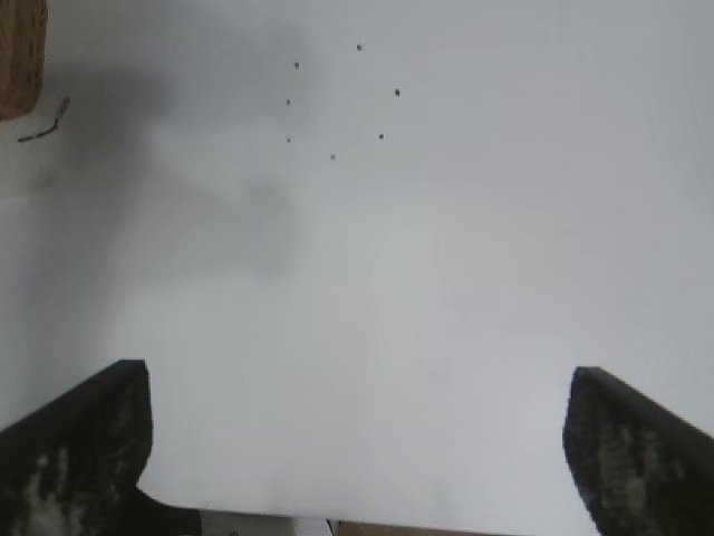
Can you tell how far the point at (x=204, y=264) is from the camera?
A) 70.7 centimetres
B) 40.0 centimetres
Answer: B) 40.0 centimetres
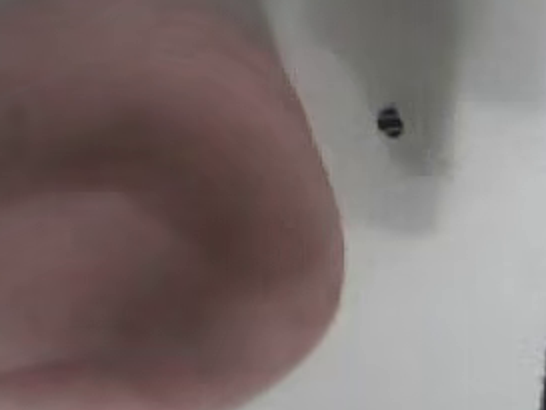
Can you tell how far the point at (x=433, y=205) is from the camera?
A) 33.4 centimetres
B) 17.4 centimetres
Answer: B) 17.4 centimetres
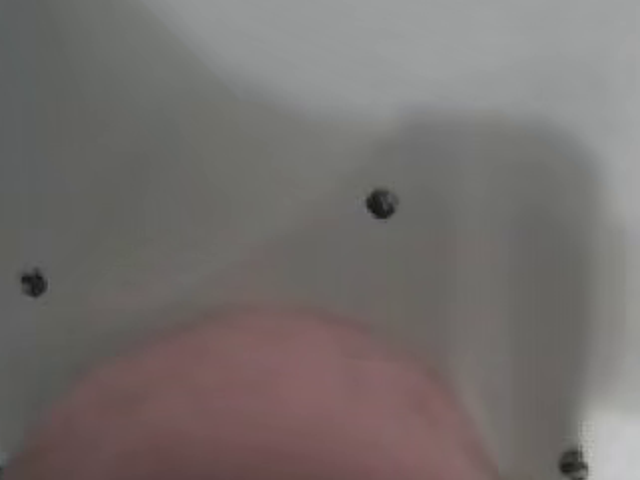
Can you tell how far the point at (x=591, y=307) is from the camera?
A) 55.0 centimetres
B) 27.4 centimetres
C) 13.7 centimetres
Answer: C) 13.7 centimetres
